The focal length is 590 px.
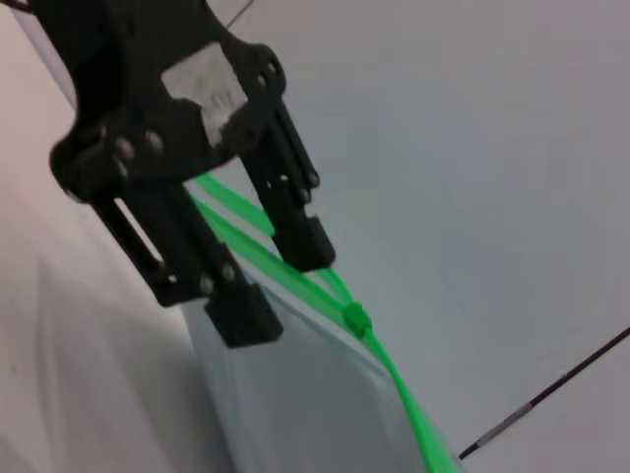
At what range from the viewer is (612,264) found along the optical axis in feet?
1.36

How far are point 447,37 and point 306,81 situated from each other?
123 mm

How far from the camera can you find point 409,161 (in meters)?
0.48

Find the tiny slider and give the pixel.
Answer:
[354, 317]

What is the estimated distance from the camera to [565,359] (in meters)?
0.42

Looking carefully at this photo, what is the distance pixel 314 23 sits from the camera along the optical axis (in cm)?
52.9

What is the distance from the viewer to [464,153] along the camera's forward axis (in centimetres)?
46.4

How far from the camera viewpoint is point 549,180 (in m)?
0.44

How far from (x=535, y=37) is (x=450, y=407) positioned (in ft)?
0.94

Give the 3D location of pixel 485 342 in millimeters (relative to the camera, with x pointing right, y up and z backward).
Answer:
(120, -76, -438)

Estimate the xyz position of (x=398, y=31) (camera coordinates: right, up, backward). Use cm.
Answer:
(6.4, 17.2, -50.0)

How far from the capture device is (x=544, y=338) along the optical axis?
424mm

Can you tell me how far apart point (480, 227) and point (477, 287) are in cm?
4.5

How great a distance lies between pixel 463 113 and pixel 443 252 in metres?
0.11

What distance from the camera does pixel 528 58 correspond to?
0.46m
